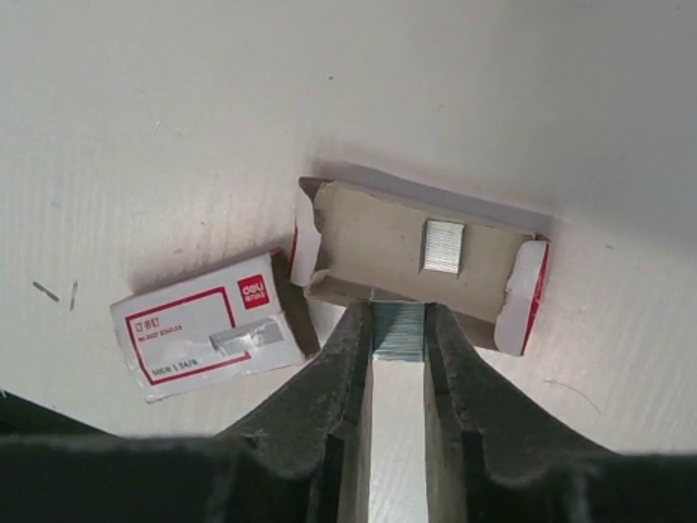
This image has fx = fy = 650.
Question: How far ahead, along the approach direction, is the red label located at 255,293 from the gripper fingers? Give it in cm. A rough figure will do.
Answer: 4

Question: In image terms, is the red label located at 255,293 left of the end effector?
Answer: yes

